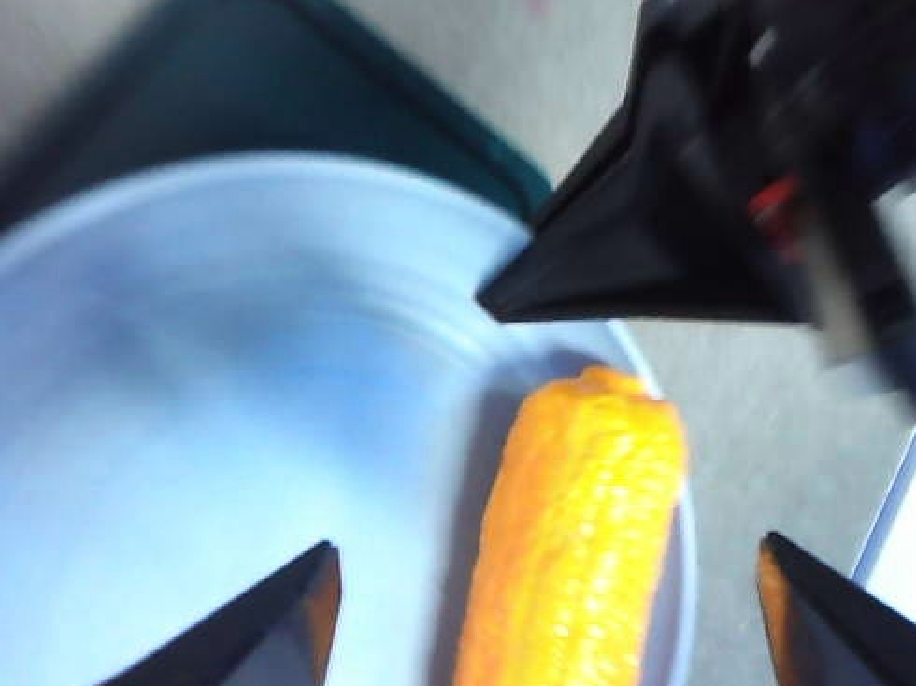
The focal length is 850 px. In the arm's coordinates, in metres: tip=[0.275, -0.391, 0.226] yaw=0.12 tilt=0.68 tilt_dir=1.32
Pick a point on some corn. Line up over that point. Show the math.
Corn: at (582, 503)
Where the gripper would land: (401, 581)
Error right in the picture: about 0.034 m
Error up in the picture: about 0.017 m
Picture right, in the arm's axes = (cos(yaw), sin(yaw)) = (cos(0.12), sin(0.12)) = (0.993, 0.120)
Picture up, in the arm's axes = (-sin(yaw), cos(yaw)) = (-0.120, 0.993)
Move = error right * picture right + error up * picture up = 0.034 * (0.993, 0.120) + 0.017 * (-0.120, 0.993) = (0.032, 0.021) m
Goal = tip + move = (0.275, -0.391) + (0.032, 0.021) = (0.307, -0.370) m
Distance to move = sqrt(0.032^2 + 0.021^2) = 0.038 m
Already lined up (within 0.02 m)? 0.038 >= 0.02, so no
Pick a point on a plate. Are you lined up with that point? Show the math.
Plate: at (229, 363)
Where the gripper would land: (401, 581)
Error right in the picture: about -0.060 m
Error up in the picture: about 0.062 m
Picture right, in the arm's axes = (cos(yaw), sin(yaw)) = (cos(0.12), sin(0.12)) = (0.993, 0.120)
Picture up, in the arm's axes = (-sin(yaw), cos(yaw)) = (-0.120, 0.993)
Move = error right * picture right + error up * picture up = -0.060 * (0.993, 0.120) + 0.062 * (-0.120, 0.993) = (-0.067, 0.054) m
Goal = tip + move = (0.275, -0.391) + (-0.067, 0.054) = (0.208, -0.337) m
Distance to move = sqrt((-0.067)^2 + 0.054^2) = 0.086 m
Lined up (within 0.02 m)? 0.086 >= 0.02, so no
